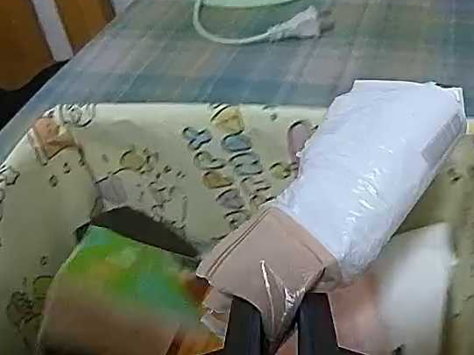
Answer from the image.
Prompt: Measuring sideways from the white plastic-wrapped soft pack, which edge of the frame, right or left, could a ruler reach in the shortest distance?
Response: right

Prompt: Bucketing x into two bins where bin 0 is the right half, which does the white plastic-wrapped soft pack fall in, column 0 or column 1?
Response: column 0

